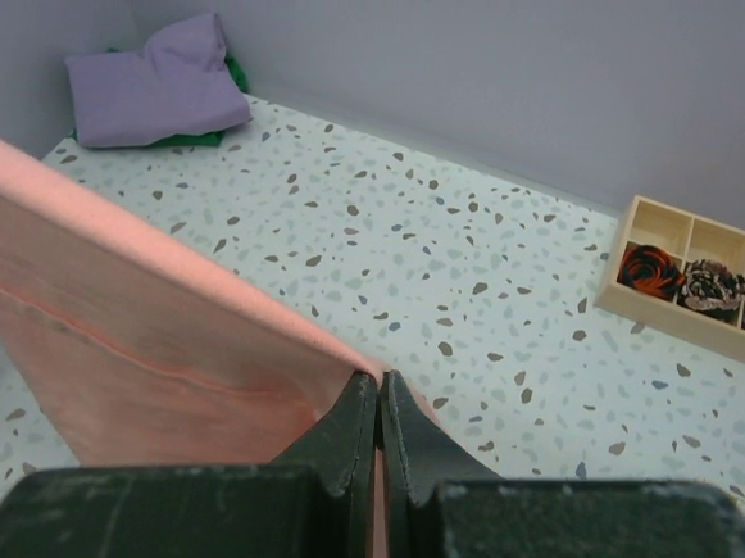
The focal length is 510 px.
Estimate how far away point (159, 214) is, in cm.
73.3
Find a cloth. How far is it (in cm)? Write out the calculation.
Position in the image: (169, 89)
Edges: (76, 116), (226, 68)
Size in pixels = √((226 - 76)² + (116 - 68)²) = 157 px
Real size ≈ 24.2 cm
Depth = focal length × real size / size in pixels = 510 × 24.2 / 157 = 78.6 cm
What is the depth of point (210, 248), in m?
0.706
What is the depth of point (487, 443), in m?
0.581
